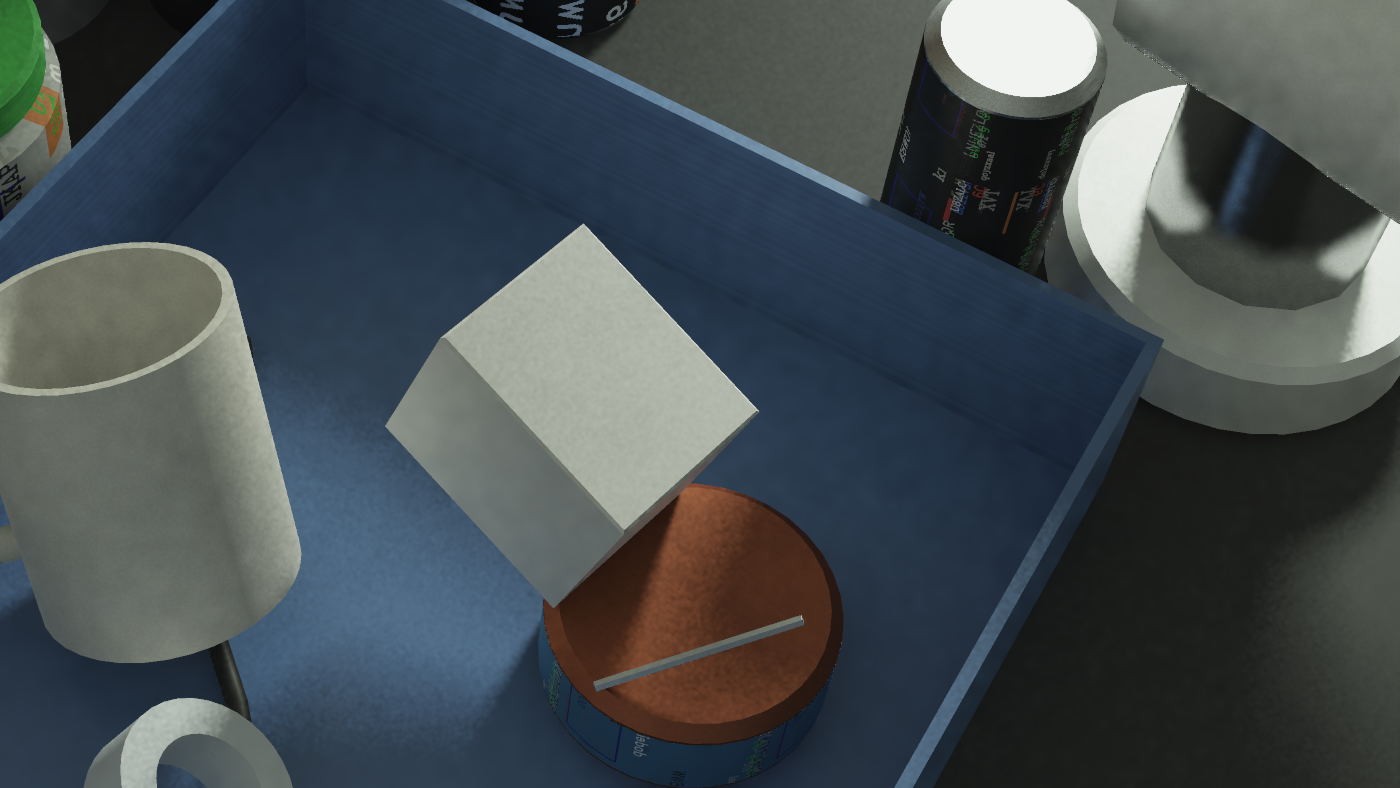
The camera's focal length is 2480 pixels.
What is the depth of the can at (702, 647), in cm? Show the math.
Real size ≈ 8.7 cm
Endpoints: (580, 743), (822, 554)
Size in the image = √((822 − 580)² + (743 − 554)²) = 307 px
Depth = focal length × real size ÷ size in the image = 2480 × 8.7 ÷ 307 = 70.3 cm
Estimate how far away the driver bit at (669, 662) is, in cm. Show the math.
Real size ≈ 6.0 cm
Endpoints: (594, 686), (802, 620)
Size in the image = √((802 − 594)² + (686 − 620)²) = 218 px
Depth = focal length × real size ÷ size in the image = 2480 × 6.0 ÷ 218 = 68.3 cm
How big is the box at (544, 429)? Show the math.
Real size ≈ 8.1 cm
Endpoints: (461, 507), (669, 315)
Size in the image = √((669 − 461)² + (507 − 315)²) = 283 px
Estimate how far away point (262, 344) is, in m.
0.774
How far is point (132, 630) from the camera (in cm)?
66.1
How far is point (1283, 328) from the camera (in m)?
0.781
